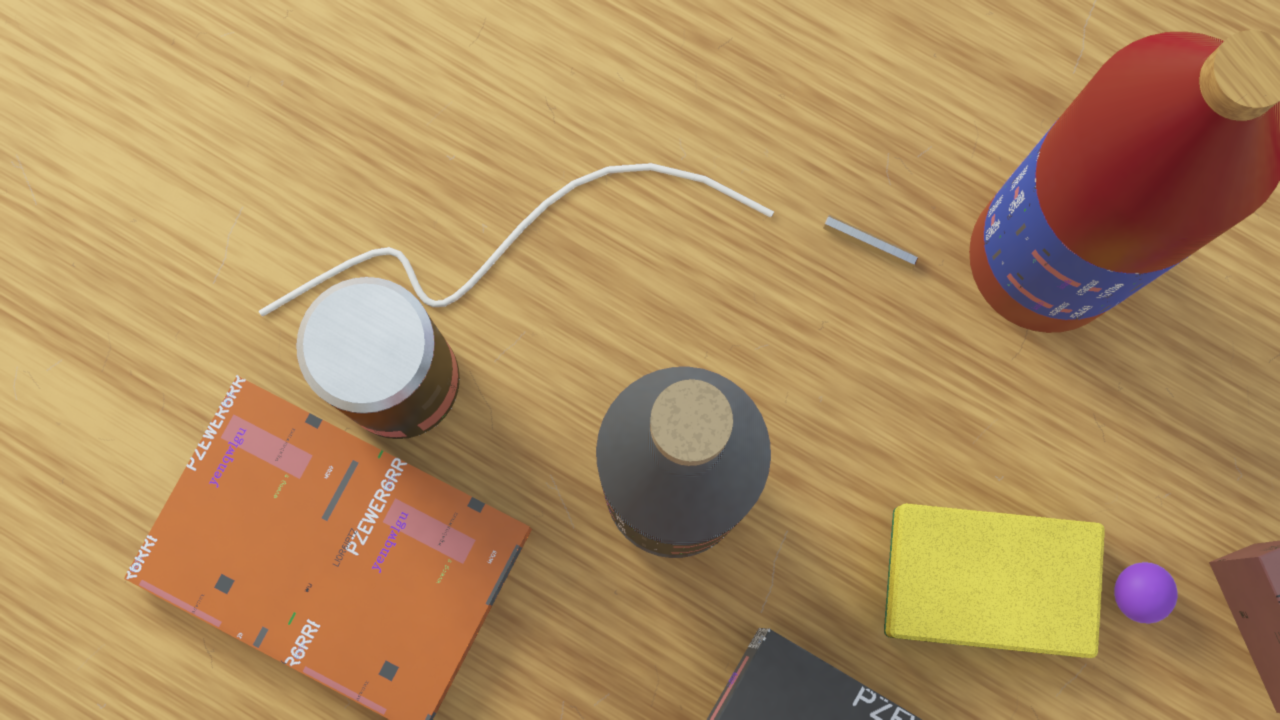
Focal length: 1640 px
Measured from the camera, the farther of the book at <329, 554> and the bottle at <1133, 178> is the book.
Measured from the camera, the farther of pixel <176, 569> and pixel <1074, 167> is pixel <176, 569>.
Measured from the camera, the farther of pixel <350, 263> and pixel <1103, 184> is pixel <350, 263>.
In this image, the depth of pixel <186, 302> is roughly 36 in.
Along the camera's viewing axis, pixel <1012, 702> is 34 in out.
